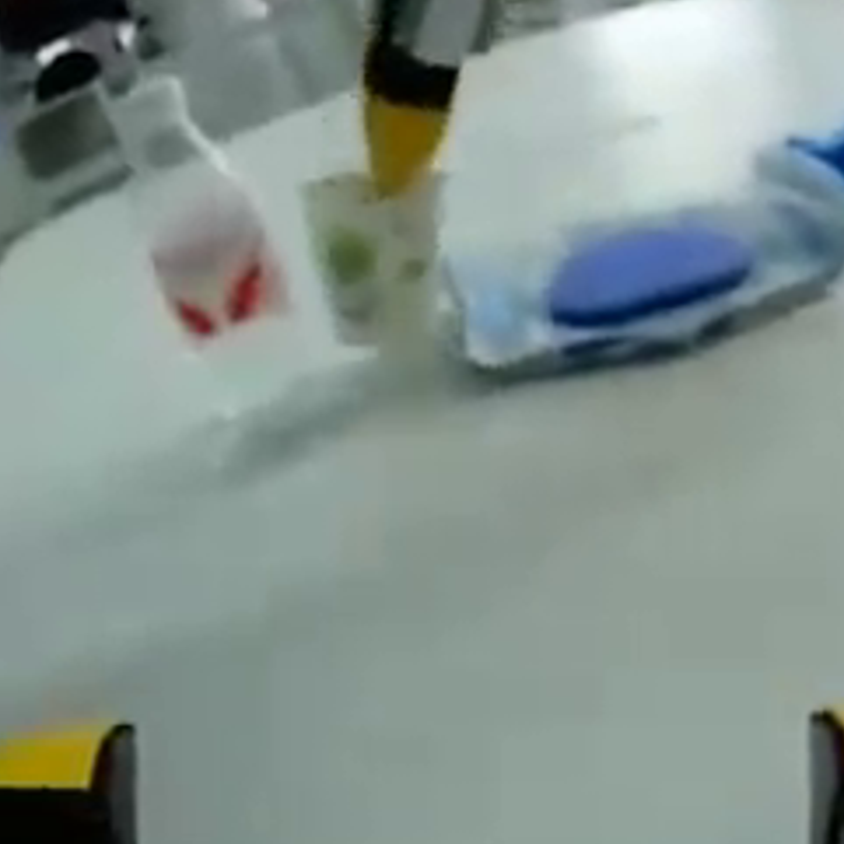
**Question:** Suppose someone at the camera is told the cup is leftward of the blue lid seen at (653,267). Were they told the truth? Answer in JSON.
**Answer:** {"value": "yes"}

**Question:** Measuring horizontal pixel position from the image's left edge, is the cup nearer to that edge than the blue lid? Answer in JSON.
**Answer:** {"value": "yes"}

